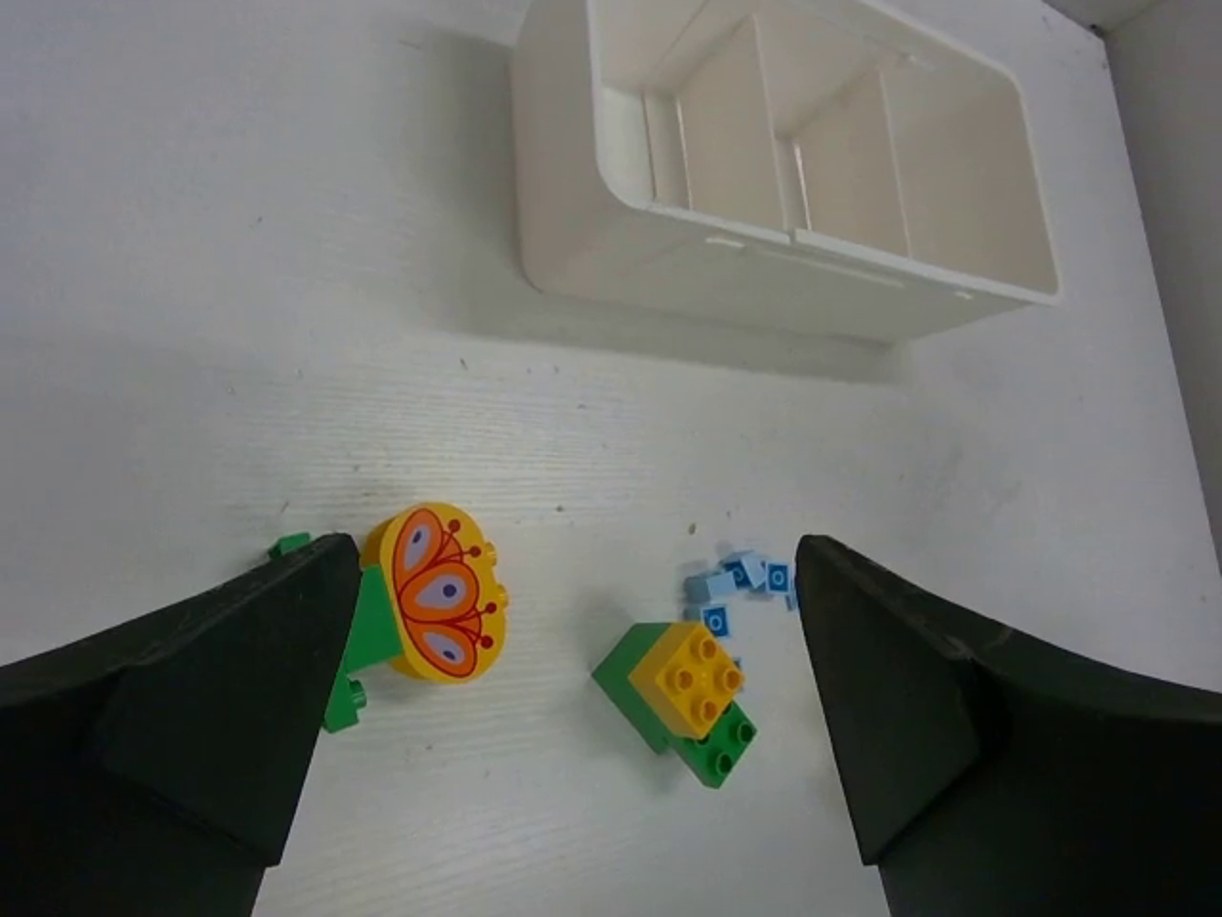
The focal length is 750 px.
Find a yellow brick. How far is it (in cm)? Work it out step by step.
Location: (684, 677)
Edges: (655, 646), (720, 711)
Span in pixels = √((720 - 655)² + (711 - 646)²) = 92 px
True span ≈ 3.4 cm
Depth = focal length · true span / span in pixels = 750 · 3.4 / 92 = 27.7 cm
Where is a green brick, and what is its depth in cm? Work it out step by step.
Location: (711, 755)
Edges: (689, 768), (749, 720)
Span in pixels = √((749 - 689)² + (768 - 720)²) = 77 px
True span ≈ 3.2 cm
Depth = focal length · true span / span in pixels = 750 · 3.2 / 77 = 31.2 cm
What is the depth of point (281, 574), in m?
0.117
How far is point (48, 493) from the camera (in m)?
0.231
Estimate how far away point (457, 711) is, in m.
0.282
